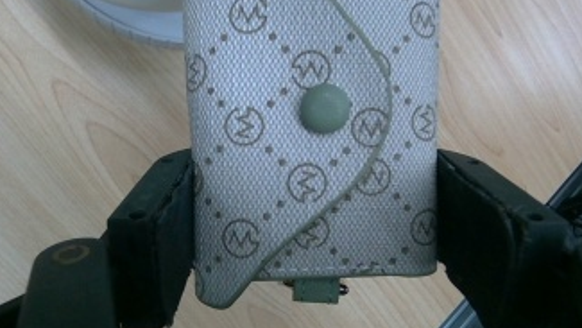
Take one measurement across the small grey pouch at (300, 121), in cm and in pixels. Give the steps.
Physical span ≈ 5.4 cm
Opposite edges: (192, 121), (436, 121)
Span in pixels = 436 − 192 = 244 px
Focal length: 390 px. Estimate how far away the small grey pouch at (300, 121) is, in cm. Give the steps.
Depth = focal length × physical span ÷ span in pixels = 390 × 5.4 ÷ 244 = 8.6 cm
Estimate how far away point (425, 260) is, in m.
0.088
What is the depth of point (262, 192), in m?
0.085
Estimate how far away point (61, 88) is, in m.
0.215
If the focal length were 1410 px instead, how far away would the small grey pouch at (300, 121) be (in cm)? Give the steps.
Depth = focal length × physical span ÷ span in pixels = 1410 × 5.4 ÷ 244 = 31.2 cm
